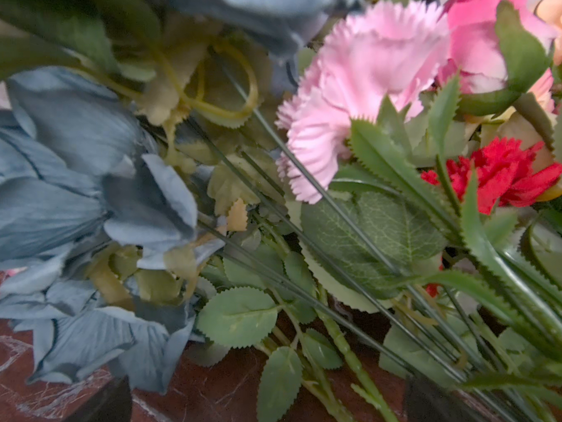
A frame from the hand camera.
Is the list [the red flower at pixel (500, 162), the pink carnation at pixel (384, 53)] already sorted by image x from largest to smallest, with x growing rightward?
Yes.

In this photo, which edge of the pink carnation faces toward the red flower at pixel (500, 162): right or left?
Right.

